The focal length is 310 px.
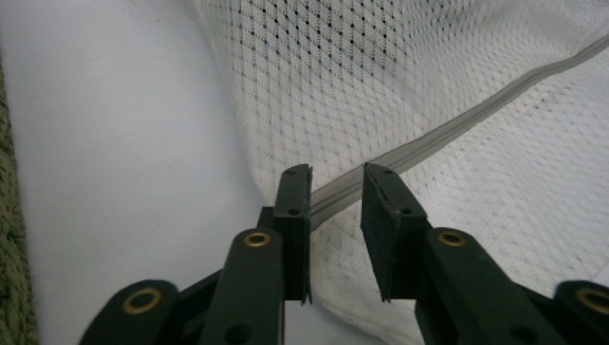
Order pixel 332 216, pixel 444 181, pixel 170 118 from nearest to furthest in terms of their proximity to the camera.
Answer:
pixel 332 216
pixel 444 181
pixel 170 118

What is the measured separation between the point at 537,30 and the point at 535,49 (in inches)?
0.87

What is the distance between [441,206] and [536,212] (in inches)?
1.87

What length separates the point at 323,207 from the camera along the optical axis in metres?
0.13

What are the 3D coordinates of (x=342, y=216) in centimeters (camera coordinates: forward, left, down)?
(13.4, -1.6, 1.9)

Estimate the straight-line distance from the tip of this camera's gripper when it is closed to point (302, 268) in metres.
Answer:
0.04

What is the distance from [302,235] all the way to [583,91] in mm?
231

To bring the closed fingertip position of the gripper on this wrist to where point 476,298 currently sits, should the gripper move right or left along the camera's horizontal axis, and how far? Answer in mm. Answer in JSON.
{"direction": "right", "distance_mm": 20}

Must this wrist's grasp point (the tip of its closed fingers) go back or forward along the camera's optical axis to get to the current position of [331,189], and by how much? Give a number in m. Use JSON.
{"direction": "forward", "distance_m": 0.031}

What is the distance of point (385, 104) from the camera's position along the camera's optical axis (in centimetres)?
18.2

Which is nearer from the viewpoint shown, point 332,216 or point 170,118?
point 332,216

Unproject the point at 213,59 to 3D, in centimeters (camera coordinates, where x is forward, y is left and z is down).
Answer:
(21.8, 6.4, -7.9)

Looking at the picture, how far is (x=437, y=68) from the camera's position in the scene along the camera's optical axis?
20.0cm

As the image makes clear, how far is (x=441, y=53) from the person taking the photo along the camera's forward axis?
0.20m

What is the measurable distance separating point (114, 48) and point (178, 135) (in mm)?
109

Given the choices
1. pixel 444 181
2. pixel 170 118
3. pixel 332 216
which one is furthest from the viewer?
pixel 170 118

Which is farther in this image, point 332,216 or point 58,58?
point 58,58

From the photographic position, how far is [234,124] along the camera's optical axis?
18.1 centimetres

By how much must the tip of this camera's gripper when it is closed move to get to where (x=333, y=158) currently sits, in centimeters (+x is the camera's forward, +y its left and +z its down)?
(4.8, -0.5, -1.5)

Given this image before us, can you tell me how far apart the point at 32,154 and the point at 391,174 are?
0.18 m

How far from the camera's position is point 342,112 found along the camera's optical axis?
177 millimetres

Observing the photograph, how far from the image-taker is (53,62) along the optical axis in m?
0.21

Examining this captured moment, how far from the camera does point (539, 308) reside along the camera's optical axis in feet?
0.20

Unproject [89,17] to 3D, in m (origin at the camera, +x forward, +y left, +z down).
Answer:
(0.249, 0.173, -0.125)

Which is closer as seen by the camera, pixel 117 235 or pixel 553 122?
pixel 117 235

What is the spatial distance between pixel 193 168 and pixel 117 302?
110 mm

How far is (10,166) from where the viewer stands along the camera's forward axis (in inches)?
5.93
